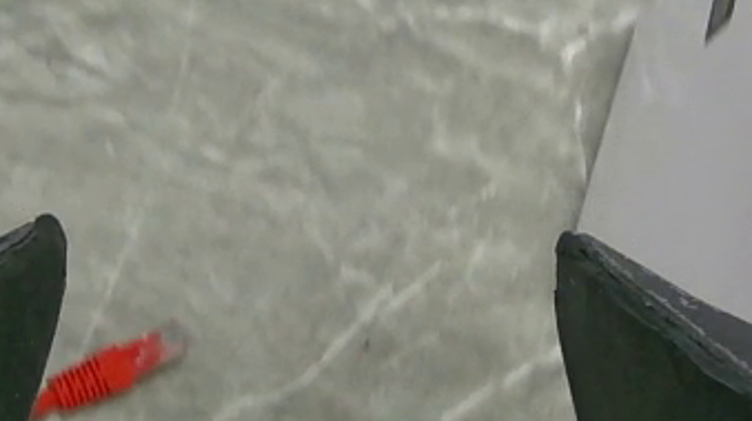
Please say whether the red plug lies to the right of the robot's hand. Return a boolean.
False
